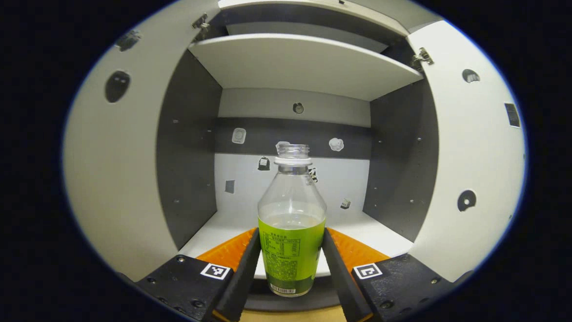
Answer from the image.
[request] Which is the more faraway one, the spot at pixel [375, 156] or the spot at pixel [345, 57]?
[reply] The spot at pixel [375, 156]
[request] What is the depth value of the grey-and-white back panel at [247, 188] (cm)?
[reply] 44.0cm
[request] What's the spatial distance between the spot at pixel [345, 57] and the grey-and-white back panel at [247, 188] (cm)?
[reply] 44.7cm
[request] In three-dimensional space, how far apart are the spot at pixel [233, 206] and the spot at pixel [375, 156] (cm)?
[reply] 47.6cm
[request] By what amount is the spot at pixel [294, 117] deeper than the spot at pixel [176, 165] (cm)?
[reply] 20.4cm
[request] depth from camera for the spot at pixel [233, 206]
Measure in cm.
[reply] 44.1cm
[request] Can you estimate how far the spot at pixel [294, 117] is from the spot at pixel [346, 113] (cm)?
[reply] 17.1cm
